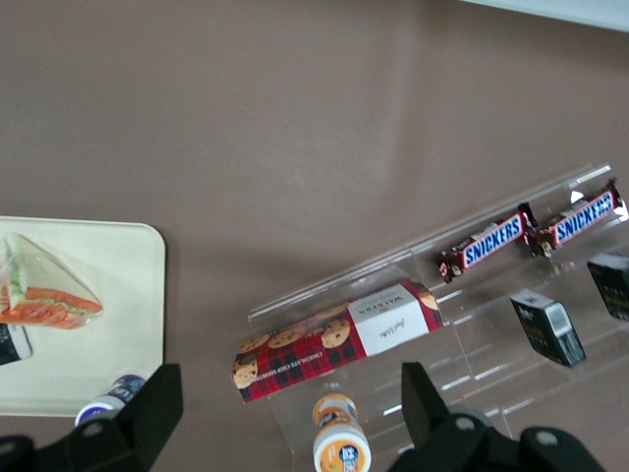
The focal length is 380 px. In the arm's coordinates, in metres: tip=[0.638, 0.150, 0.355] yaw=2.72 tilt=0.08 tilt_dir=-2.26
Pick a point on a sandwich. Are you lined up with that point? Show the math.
Sandwich: at (42, 292)
Going straight down, the gripper lands at: (308, 261)
Gap right in the image ≈ -0.302 m
Gap up in the image ≈ -0.017 m
Image right, in the arm's axes = (cos(yaw), sin(yaw)) = (cos(2.72), sin(2.72)) = (-0.912, 0.409)
Image up, in the arm's axes = (-sin(yaw), cos(yaw)) = (-0.409, -0.912)
Move = gap right × image right + gap up × image up = -0.302 × (-0.912, 0.409) + (-0.017) × (-0.409, -0.912) = (0.282, -0.108) m
New position = tip + move = (0.638, 0.150) + (0.282, -0.108) = (0.920, 0.042) m
Length of the move = √(0.282² + (-0.108)²) = 0.302 m
Lined up (within 0.02 m)? 0.302 ≥ 0.02, so no
